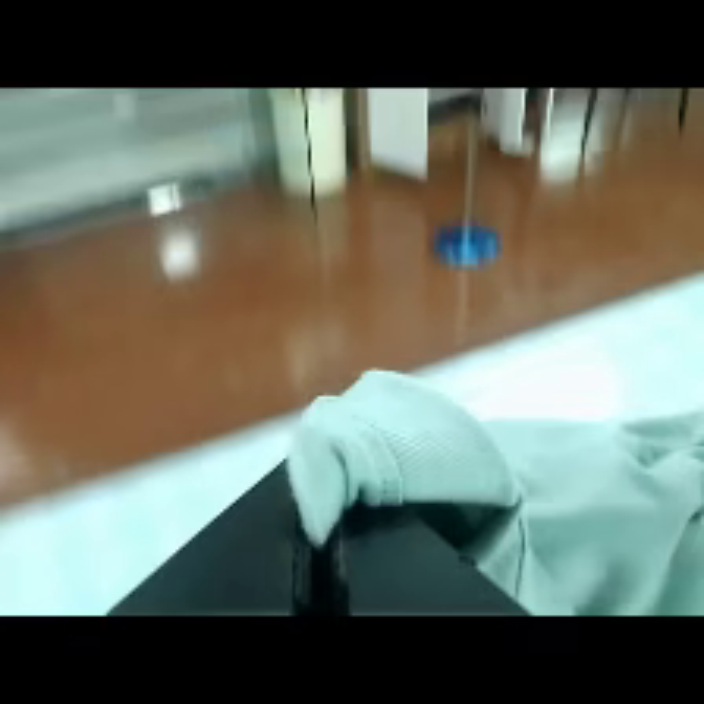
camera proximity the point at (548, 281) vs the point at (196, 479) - The point at (196, 479).
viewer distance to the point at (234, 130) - 1405mm.
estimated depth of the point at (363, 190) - 1388mm.
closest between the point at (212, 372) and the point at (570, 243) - The point at (212, 372).
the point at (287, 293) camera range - 1168mm.
